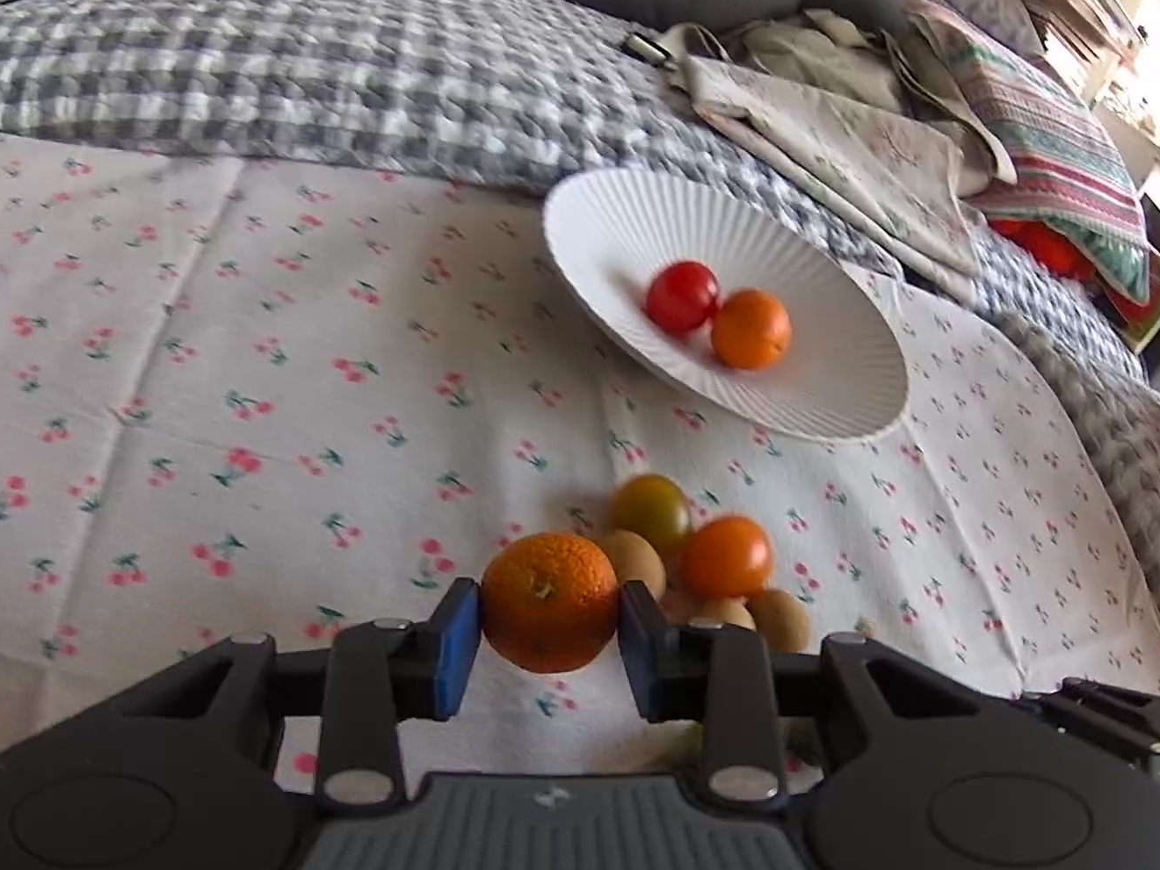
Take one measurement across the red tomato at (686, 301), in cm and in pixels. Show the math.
Physical size ≈ 3.5 cm
Edges: (657, 272), (707, 322)
Size in pixels = √((707 − 657)² + (322 − 272)²) = 71 px
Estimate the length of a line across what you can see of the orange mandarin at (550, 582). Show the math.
Physical size ≈ 3.3 cm
Edges: (550, 532), (550, 673)
Size in pixels = 673 − 532 = 141 px
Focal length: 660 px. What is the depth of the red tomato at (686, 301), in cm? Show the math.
Depth = focal length × physical size ÷ size in pixels = 660 × 3.5 ÷ 71 = 32.5 cm
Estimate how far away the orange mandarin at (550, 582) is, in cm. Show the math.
Depth = focal length × physical size ÷ size in pixels = 660 × 3.3 ÷ 141 = 15.4 cm
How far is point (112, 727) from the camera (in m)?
0.061
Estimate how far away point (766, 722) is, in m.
0.072
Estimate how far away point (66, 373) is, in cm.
20.7
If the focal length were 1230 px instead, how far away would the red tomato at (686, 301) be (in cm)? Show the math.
Depth = focal length × physical size ÷ size in pixels = 1230 × 3.5 ÷ 71 = 60.6 cm
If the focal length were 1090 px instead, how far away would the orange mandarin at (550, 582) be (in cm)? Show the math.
Depth = focal length × physical size ÷ size in pixels = 1090 × 3.3 ÷ 141 = 25.5 cm
